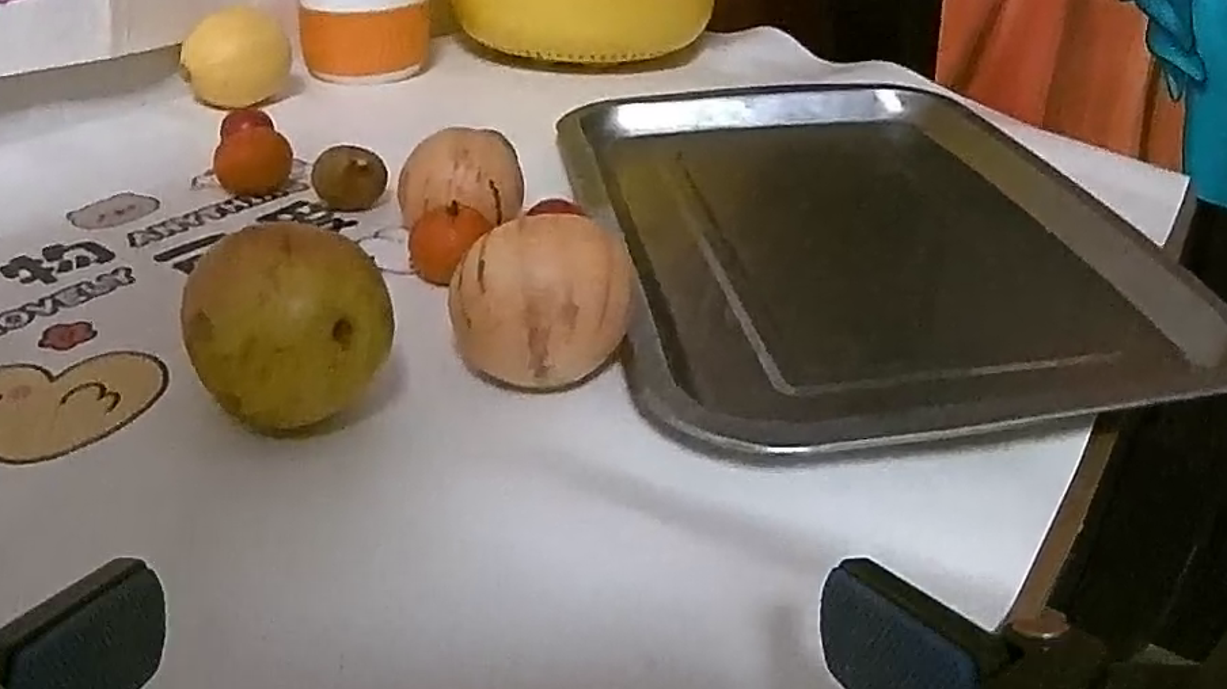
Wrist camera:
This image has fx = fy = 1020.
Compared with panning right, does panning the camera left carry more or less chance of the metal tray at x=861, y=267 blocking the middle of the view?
less

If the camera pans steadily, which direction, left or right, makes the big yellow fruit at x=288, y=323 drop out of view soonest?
right

